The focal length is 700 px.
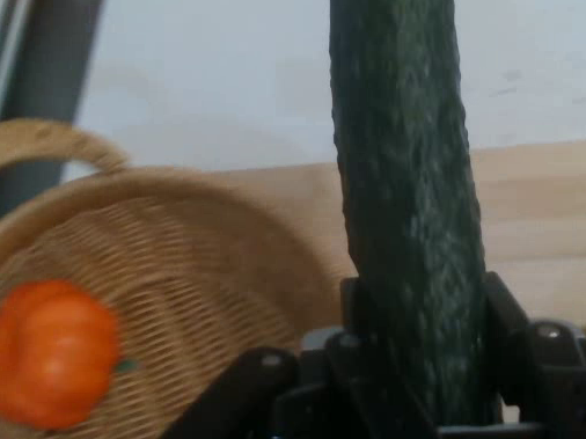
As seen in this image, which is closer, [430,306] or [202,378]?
[430,306]

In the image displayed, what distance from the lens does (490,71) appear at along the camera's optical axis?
42.6 cm

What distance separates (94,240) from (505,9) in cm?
29.0

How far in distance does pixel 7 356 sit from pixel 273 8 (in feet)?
0.925

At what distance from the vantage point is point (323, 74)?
44.2 centimetres

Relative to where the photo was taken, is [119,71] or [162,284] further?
[119,71]

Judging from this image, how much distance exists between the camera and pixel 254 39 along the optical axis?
1.515 feet

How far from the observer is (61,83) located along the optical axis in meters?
0.485

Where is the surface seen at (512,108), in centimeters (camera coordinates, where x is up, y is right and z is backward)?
(6.6, 12.9, -41.3)

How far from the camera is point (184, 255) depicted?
1.071ft

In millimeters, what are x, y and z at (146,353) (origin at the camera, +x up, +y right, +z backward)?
(-61, -67, -323)

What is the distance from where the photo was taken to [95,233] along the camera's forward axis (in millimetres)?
323

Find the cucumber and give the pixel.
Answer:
[405,189]

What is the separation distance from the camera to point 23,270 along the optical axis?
319 millimetres

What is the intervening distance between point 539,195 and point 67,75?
0.321 metres

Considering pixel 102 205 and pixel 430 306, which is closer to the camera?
pixel 430 306

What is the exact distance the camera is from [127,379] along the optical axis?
1.051ft

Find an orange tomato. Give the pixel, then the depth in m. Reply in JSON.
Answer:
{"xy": [48, 352], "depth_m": 0.293}

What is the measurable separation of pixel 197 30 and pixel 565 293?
0.937 feet
